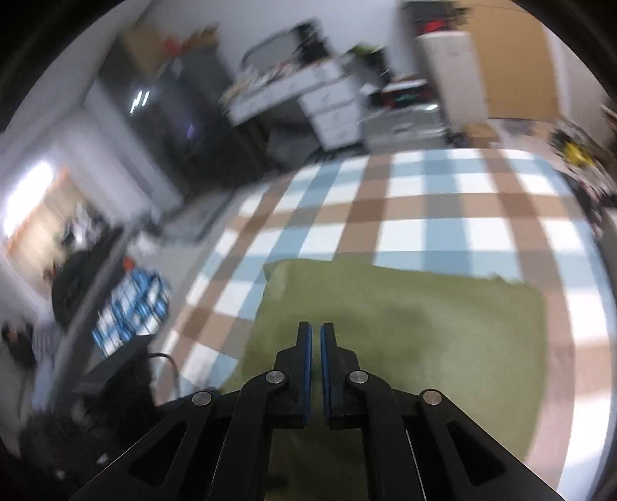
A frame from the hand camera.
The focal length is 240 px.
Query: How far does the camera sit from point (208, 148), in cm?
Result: 173 cm.
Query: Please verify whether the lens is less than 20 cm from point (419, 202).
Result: No.
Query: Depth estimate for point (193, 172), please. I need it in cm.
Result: 201 cm.
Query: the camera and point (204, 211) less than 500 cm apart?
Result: Yes.
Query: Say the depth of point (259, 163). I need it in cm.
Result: 178 cm.
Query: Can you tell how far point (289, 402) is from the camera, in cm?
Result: 7 cm.
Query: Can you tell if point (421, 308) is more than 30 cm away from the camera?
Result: No.
